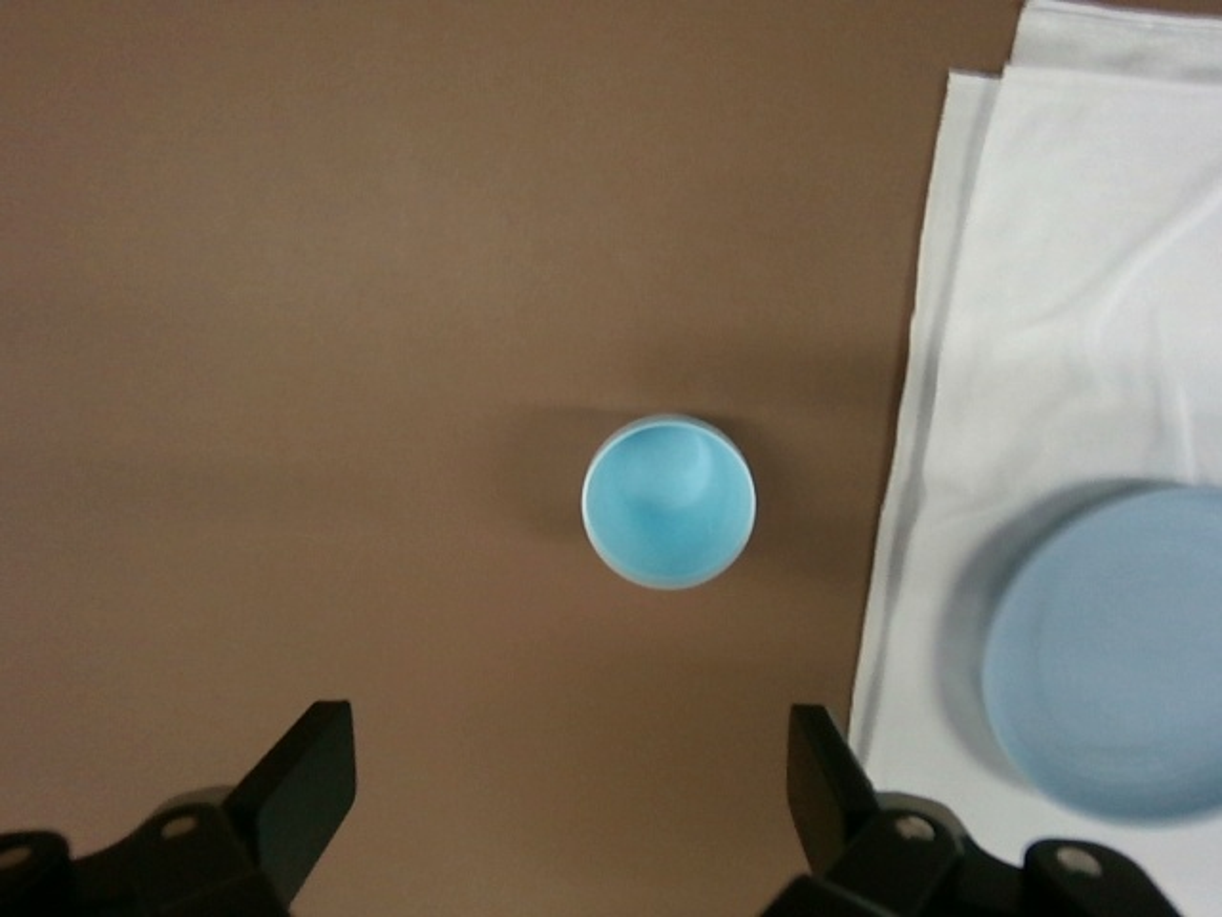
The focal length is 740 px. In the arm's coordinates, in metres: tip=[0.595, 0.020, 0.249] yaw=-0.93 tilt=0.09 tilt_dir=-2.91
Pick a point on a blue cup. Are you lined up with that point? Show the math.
Blue cup: pixel (669, 495)
Going straight down, the gripper lands at: (610, 527)
Gap right in the picture ~ 0.029 m
Gap up in the picture ~ 0.005 m
Picture right, in the arm's axes = (cos(yaw), sin(yaw)) = (cos(-0.93), sin(-0.93)) = (0.598, -0.802)
Picture up, in the arm's axes = (-sin(yaw), cos(yaw)) = (0.802, 0.598)
Move = gap right * picture right + gap up * picture up = 0.029 * (0.598, -0.802) + 0.005 * (0.802, 0.598) = (0.021, -0.020) m
New position = tip + move = (0.595, 0.020) + (0.021, -0.020) = (0.616, 0.000) m
Length of the move = sqrt(0.021**2 + (-0.020)**2) = 0.029 m
Lined up (within 0.02 m)? 0.029 >= 0.02, so no
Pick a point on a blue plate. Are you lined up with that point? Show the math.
Blue plate: pixel (1104, 635)
Going straight down, the gripper lands at: (610, 527)
Gap right in the picture ~ 0.272 m
Gap up in the picture ~ -0.080 m
Picture right, in the arm's axes = (cos(yaw), sin(yaw)) = (cos(-0.93), sin(-0.93)) = (0.598, -0.802)
Picture up, in the arm's axes = (-sin(yaw), cos(yaw)) = (0.802, 0.598)
Move = gap right * picture right + gap up * picture up = 0.272 * (0.598, -0.802) + (-0.080) * (0.802, 0.598) = (0.098, -0.266) m
New position = tip + move = (0.595, 0.020) + (0.098, -0.266) = (0.693, -0.246) m
Length of the move = sqrt(0.098**2 + (-0.266)**2) = 0.283 m
Lined up (within 0.02 m)? 0.283 >= 0.02, so no
